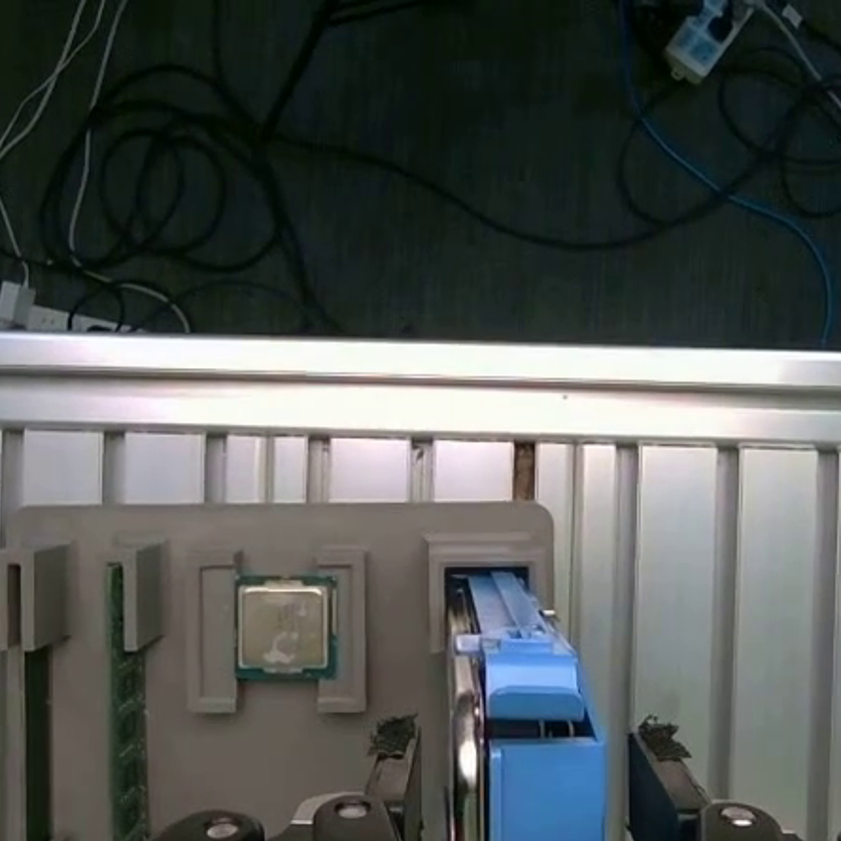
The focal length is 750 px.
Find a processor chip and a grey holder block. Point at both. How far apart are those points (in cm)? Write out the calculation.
Processor chip: at (284, 613), depth ≈ 26.8 cm
Grey holder block: at (343, 694), depth ≈ 27.1 cm
Gap across the image ≈ 3.7 cm
Depth gap = 27.1 - 26.8 = 0.3 cm
Total distance = √(gap across the image² + depth gap²) = √(3.7² + 0.3²) = 3.7 cm
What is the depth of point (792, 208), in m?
1.12
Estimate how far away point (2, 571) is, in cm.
25.7
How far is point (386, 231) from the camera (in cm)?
111.2
